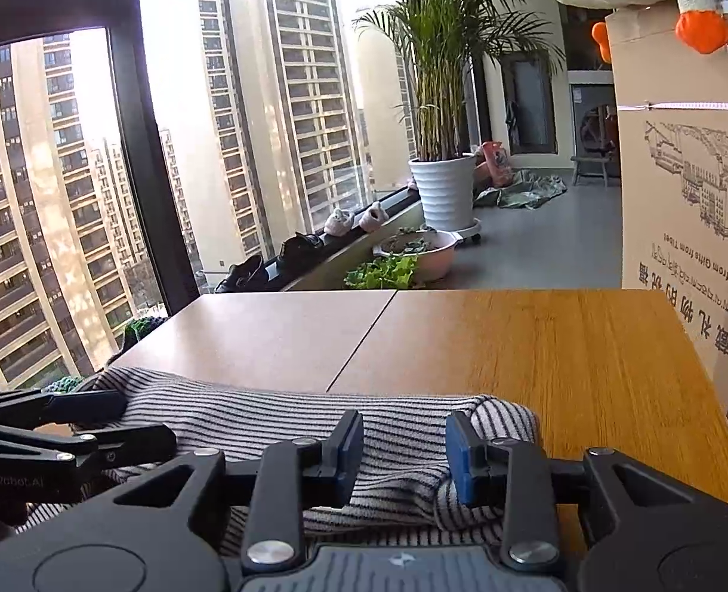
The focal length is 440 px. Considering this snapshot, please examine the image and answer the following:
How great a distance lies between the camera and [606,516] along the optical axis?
0.06 meters

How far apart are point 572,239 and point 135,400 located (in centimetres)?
218.1

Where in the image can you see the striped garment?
(386, 437)

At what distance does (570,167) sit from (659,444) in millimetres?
3883

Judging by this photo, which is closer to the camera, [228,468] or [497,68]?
[228,468]

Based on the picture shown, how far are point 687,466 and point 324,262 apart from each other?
1.52 metres

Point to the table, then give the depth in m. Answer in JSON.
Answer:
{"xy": [577, 353], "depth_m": 0.297}

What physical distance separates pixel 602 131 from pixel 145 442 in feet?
13.13

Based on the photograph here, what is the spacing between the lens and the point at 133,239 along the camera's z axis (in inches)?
42.72

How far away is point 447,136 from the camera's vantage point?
6.613ft

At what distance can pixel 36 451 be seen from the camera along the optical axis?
0.435ft

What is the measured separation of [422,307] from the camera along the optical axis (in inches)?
16.38

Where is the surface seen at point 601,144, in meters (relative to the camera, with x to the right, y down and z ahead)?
(1.998, -1.333, 3.272)

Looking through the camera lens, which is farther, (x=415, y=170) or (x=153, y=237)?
(x=415, y=170)

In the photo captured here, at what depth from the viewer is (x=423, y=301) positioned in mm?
427

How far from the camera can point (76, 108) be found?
2.944 ft

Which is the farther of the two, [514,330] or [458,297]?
[458,297]

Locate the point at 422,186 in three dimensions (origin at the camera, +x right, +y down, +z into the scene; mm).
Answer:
(278, -531, 2099)

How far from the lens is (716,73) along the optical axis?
0.43m
